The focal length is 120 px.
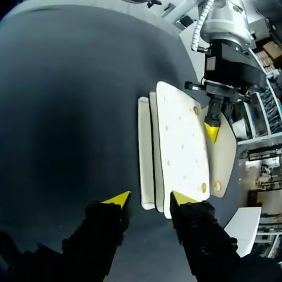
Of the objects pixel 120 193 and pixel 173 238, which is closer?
pixel 120 193

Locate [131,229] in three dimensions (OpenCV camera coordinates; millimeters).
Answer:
(-17, 141, 161)

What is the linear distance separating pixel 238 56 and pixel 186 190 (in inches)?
9.18

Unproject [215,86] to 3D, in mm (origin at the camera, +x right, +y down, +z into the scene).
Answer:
(118, -88, 160)

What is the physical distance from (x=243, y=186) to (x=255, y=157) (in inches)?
74.31

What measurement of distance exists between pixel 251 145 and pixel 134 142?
8.669 feet

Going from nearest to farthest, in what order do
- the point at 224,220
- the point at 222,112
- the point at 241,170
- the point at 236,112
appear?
the point at 222,112
the point at 224,220
the point at 236,112
the point at 241,170

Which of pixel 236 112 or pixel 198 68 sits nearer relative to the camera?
pixel 198 68

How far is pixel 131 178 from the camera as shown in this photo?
18.4 cm

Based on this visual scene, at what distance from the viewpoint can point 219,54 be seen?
0.423 ft

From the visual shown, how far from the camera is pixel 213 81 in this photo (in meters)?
0.161

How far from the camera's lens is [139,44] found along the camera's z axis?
10.69 inches

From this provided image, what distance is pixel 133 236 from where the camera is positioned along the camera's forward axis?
159mm

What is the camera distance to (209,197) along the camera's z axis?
11.39 inches

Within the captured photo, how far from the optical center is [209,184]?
0.678ft

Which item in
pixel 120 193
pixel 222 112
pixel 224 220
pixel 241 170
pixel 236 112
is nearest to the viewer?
pixel 120 193

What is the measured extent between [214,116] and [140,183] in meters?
0.174

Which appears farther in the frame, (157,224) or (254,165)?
(254,165)

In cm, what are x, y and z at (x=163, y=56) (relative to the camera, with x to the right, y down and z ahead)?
(6.4, -26.0, 31.3)

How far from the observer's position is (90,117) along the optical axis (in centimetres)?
17.0

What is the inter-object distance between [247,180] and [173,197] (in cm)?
416.6

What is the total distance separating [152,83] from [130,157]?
17.3 cm

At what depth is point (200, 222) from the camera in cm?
5.9
